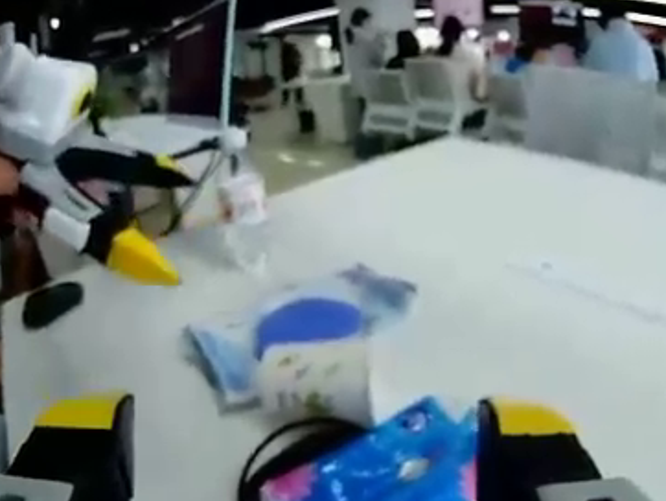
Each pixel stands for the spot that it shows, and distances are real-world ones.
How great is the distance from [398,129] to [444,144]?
1.90 metres

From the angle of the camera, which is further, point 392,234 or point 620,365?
point 392,234

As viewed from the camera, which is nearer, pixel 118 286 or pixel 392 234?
pixel 118 286

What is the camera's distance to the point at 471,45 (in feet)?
8.13

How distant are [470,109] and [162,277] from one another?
106.26 inches

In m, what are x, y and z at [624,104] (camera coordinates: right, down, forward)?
(0.896, -0.419, 0.873)

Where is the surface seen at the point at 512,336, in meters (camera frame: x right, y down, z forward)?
(0.175, 0.084, 0.345)

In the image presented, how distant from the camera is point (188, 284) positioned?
0.48 metres

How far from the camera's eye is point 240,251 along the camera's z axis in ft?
1.62

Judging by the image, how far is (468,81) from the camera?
2440 mm

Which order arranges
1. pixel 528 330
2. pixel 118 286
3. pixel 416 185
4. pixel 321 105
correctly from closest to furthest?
pixel 528 330 < pixel 118 286 < pixel 416 185 < pixel 321 105

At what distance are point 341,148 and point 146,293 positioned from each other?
400.5cm

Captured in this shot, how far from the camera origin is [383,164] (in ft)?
2.91

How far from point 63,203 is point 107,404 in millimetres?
180

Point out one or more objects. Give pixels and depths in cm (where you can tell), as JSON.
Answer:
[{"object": "cup", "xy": [315, 374], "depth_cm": 24.9}, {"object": "pouch", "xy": [300, 325], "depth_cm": 37.5}, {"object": "black cable ring", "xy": [269, 470]}, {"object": "tissue pack", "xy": [379, 500], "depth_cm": 17.9}, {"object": "monitor", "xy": [201, 59], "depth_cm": 64.5}]

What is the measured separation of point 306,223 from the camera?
2.038ft

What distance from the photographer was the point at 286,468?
0.774 feet

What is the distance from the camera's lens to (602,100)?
920mm
